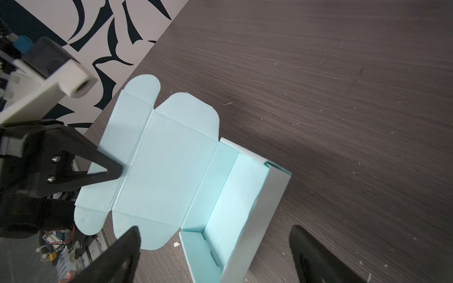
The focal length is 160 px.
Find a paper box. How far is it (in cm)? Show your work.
Pixel: (194, 184)
Opposite edges: (154, 249), (215, 111)
Span in pixels = √((215 - 154)² + (249 - 111)²) = 151 px
Physical span ≈ 20.7 cm
Distance = focal length · physical span / span in pixels = 160 · 20.7 / 151 = 21.9 cm
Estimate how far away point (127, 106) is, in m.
0.195
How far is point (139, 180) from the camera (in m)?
0.213
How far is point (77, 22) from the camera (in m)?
0.479
